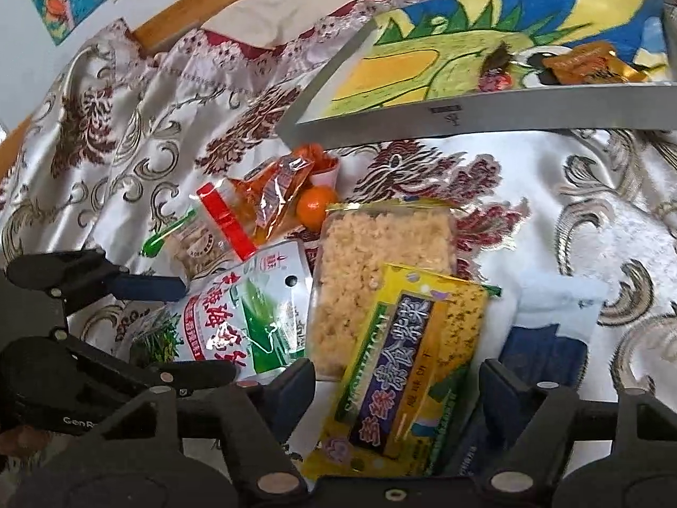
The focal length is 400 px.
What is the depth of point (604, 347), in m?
0.161
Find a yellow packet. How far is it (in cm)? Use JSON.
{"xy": [386, 422], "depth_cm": 15.7}
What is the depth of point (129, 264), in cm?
32.4
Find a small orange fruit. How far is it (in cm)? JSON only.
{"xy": [312, 203], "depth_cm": 27.3}
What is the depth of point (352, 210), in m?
0.230
